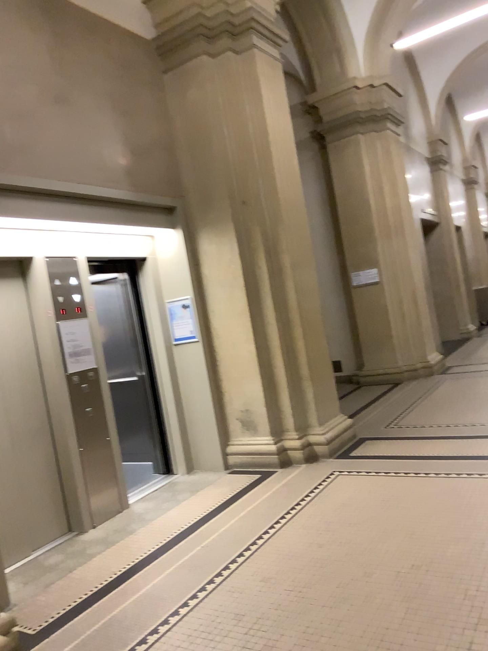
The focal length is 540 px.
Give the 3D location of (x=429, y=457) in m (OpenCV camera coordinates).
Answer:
(1.55, 1.16, 4.48)

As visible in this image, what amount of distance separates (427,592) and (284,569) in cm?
79

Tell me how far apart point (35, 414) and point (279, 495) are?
2.00 m

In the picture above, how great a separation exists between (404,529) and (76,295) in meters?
3.02

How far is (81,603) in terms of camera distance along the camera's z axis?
3.02 m

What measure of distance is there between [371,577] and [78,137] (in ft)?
12.0

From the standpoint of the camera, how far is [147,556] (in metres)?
3.50

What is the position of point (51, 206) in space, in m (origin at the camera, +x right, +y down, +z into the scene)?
(-1.42, -0.83, 4.00)

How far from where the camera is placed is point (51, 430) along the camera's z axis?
427cm

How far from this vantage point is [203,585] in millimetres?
3000

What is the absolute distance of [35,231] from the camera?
4.13 meters

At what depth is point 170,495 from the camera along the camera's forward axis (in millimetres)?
4664

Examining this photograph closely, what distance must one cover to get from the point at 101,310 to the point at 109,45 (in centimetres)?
230

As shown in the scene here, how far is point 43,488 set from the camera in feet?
13.5

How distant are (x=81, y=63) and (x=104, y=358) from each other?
244 cm

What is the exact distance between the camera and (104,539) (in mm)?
3984

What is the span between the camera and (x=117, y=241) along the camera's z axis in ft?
16.0

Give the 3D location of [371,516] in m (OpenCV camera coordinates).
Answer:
(0.84, 1.29, 3.54)
